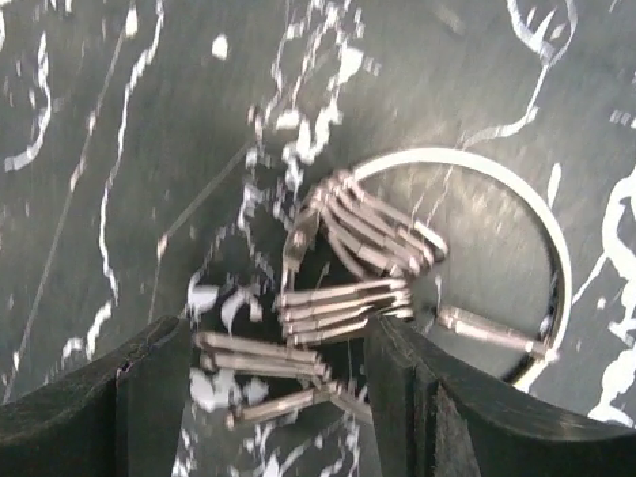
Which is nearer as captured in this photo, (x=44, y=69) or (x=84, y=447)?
(x=84, y=447)

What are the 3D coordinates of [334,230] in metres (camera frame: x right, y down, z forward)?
(0.005, -0.002, 0.159)

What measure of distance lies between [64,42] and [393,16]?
0.095 meters

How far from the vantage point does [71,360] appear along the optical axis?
16.7cm

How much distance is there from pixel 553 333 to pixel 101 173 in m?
0.143

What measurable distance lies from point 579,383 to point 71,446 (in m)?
0.149

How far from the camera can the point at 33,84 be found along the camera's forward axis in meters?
0.155

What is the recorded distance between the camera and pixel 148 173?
0.158 meters

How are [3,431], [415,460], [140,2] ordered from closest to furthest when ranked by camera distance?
[3,431] → [415,460] → [140,2]

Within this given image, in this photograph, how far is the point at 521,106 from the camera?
15.3 cm

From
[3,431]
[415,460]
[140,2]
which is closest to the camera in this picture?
[3,431]

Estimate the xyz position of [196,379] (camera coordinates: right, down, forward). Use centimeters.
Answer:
(-3.9, 4.5, 16.6)

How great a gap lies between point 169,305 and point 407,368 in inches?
3.35

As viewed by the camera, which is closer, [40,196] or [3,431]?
[3,431]

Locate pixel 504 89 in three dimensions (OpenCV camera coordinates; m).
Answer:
(0.052, -0.041, 0.152)

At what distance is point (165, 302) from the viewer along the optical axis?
16.3 cm

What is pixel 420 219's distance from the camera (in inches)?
6.20

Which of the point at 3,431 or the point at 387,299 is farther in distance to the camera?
the point at 387,299

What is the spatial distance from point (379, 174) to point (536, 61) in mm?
52

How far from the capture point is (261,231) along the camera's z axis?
159mm

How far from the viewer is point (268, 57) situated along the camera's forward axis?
15.3 centimetres

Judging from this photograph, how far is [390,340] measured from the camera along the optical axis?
0.402ft

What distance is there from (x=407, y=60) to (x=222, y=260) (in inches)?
3.08
